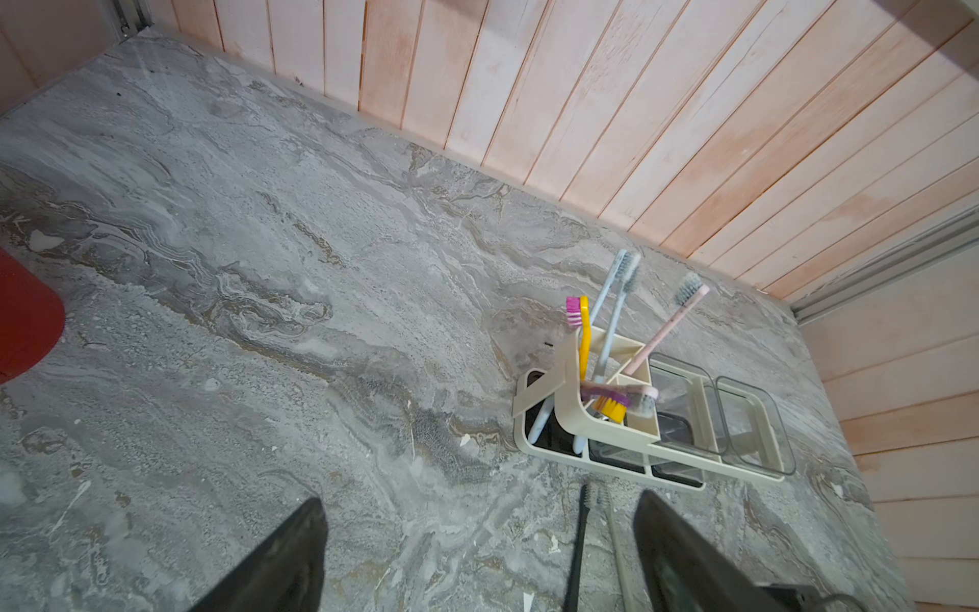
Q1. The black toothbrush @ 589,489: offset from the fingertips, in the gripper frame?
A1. right by 4.3 in, down by 8.4 in, forward by 6.6 in

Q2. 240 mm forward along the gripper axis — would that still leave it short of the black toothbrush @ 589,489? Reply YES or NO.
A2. NO

